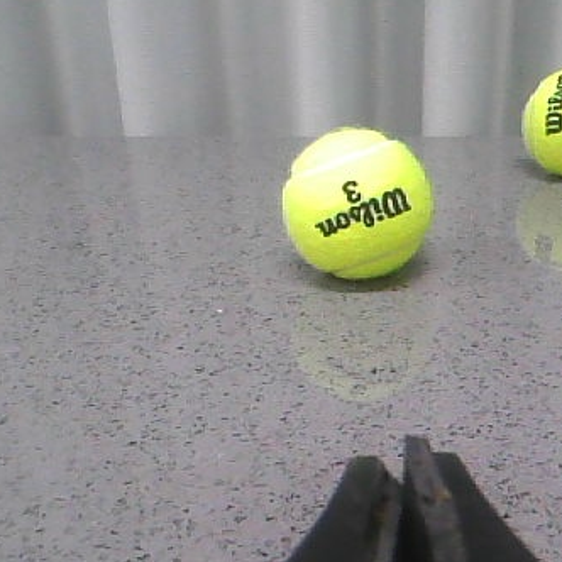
check: width of the tennis ball at pixel column 358, row 203 < 4 centimetres? Return a boolean. False
